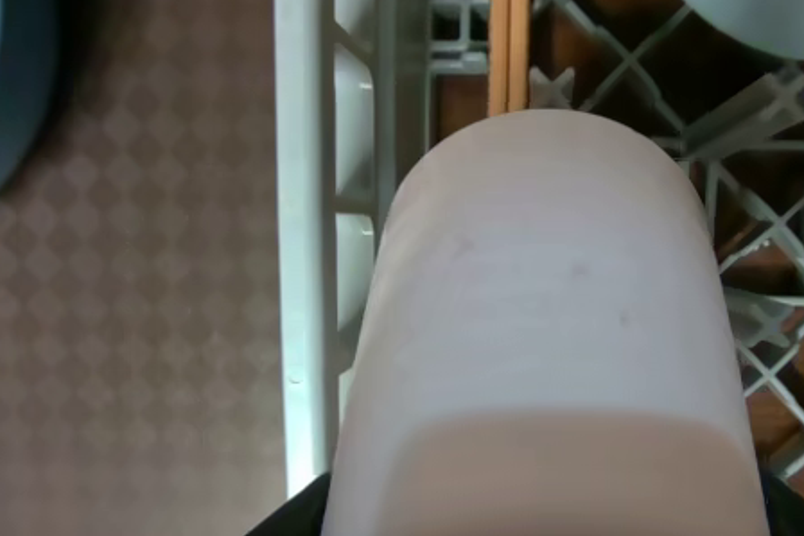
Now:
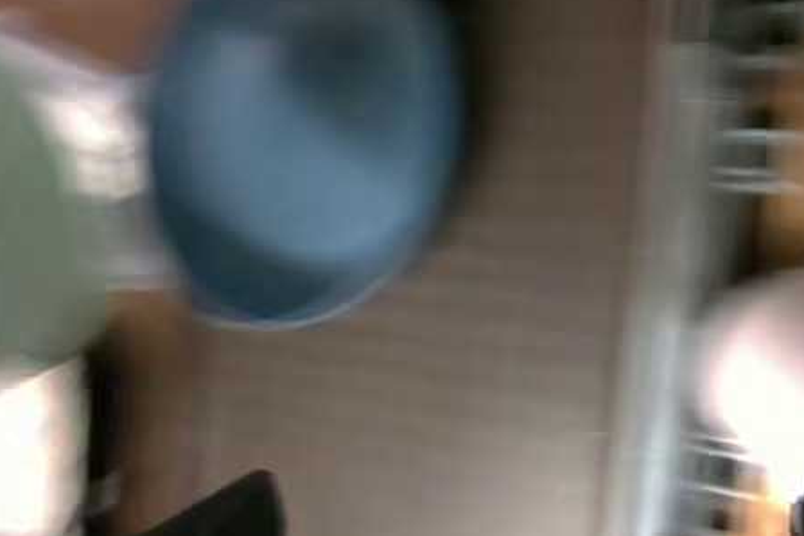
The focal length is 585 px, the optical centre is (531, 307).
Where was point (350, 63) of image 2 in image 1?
out of view
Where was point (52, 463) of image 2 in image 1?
out of view
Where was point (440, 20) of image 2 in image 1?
out of view
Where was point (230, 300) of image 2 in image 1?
out of view
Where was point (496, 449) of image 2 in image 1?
[185, 413]
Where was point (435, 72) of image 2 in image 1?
out of view
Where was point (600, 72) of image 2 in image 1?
out of view
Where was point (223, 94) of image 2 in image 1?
out of view
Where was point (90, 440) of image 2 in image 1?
out of view
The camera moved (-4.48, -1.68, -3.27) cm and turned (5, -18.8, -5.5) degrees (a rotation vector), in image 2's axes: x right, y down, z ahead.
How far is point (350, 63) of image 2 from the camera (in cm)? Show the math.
Match in image 1: out of view, so can't triangulate
Depth ≈ 32.4 cm
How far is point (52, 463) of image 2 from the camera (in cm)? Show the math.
Match in image 1: out of view, so can't triangulate
Depth ≈ 42.4 cm
